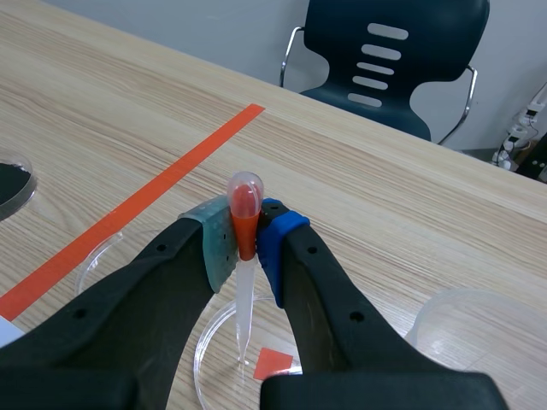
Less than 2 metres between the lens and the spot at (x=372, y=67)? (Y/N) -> Y.
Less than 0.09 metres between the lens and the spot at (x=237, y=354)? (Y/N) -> N.
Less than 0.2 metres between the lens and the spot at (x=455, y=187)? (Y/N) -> N.
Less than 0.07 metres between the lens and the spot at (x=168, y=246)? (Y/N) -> N.
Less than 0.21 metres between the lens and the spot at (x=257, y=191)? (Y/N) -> Y.
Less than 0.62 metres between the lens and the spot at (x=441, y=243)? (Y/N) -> Y.
